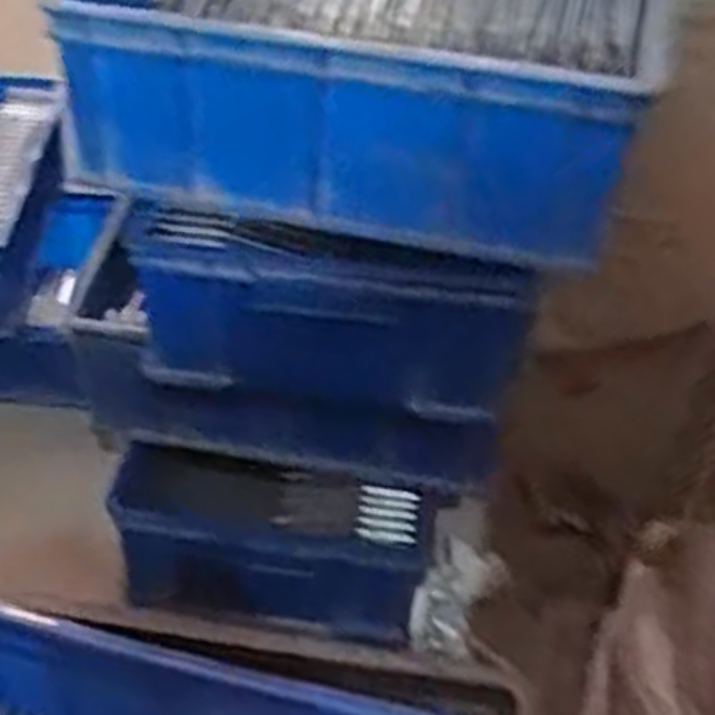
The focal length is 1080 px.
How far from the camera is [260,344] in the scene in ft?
2.71

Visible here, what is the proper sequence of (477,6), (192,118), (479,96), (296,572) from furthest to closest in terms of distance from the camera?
1. (296,572)
2. (477,6)
3. (192,118)
4. (479,96)

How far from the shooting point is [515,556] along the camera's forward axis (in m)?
1.10

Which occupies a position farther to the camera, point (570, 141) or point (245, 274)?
point (245, 274)

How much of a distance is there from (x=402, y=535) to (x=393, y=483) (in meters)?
0.05

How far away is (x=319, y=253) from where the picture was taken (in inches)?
30.66

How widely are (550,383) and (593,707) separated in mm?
515

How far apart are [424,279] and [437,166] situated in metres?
0.08

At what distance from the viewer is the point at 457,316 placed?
783mm

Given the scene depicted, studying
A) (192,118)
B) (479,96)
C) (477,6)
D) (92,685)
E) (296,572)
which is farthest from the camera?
(296,572)

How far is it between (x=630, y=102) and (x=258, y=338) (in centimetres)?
30.9

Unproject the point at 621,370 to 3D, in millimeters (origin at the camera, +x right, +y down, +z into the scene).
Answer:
(310, 17, 1329)

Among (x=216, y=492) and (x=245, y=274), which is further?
(x=216, y=492)

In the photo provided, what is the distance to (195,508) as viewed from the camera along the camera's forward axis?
1.05 m

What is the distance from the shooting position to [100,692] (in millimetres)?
620

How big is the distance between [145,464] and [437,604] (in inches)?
12.34

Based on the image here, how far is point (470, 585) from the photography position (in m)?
1.06

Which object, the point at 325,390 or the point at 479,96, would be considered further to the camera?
the point at 325,390

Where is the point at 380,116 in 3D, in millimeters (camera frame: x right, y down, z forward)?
(13, -153, 705)

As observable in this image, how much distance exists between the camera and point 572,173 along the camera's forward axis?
71.3 centimetres

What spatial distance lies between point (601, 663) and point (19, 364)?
2.197ft

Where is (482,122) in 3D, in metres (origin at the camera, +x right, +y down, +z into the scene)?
(0.076, -0.146, 0.699)

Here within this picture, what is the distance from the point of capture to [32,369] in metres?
1.16
